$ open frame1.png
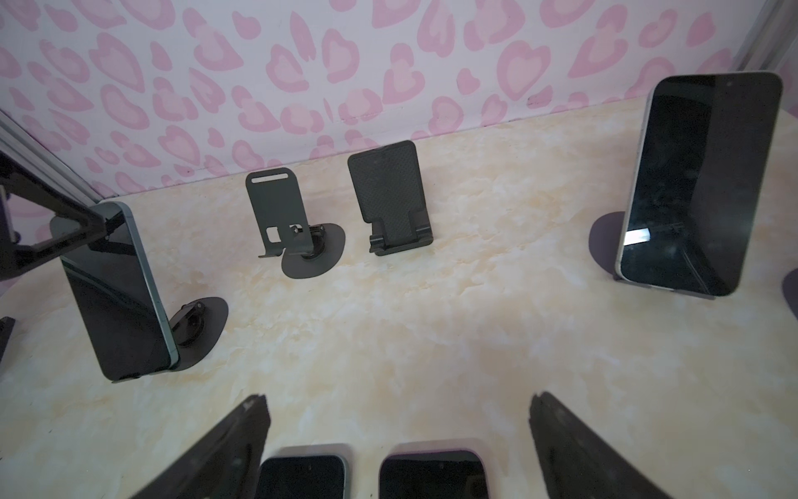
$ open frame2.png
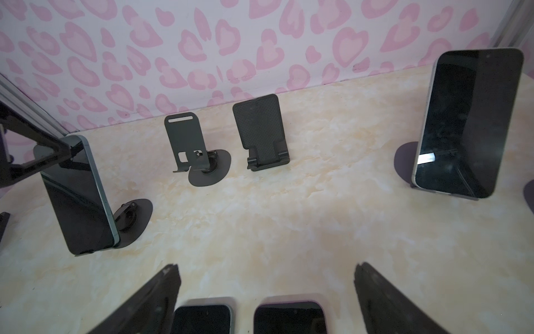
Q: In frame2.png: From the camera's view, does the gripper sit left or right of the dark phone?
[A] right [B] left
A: [B]
